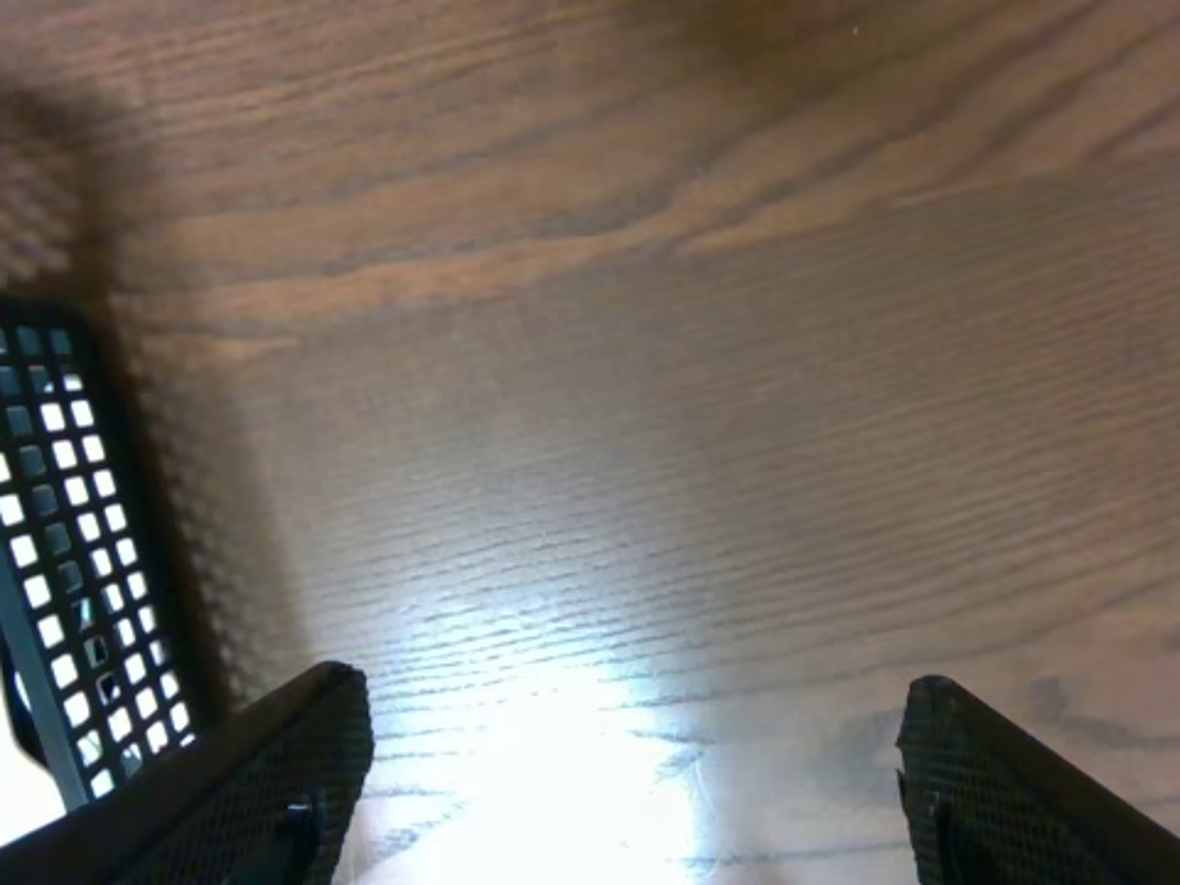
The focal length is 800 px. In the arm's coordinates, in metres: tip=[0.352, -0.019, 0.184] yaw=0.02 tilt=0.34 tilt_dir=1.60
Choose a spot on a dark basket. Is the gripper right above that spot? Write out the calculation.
Dark basket: at (28, 421)
Going straight down, the gripper lands at: (634, 489)
Gap right in the image: about -0.181 m
Gap up in the image: about 0.028 m
Image right, in the arm's axes = (cos(yaw), sin(yaw)) = (cos(0.02), sin(0.02)) = (1.000, 0.020)
Image up, in the arm's axes = (-sin(yaw), cos(yaw)) = (-0.020, 1.000)
Move = gap right * image right + gap up * image up = -0.181 * (1.000, 0.020) + 0.028 * (-0.020, 1.000) = (-0.182, 0.024) m
Goal = tip + move = (0.352, -0.019) + (-0.182, 0.024) = (0.170, 0.005) m
Length of the move = sqrt((-0.182)^2 + 0.024^2) = 0.184 m
Lined up (within 0.02 m)? 0.184 >= 0.02, so no
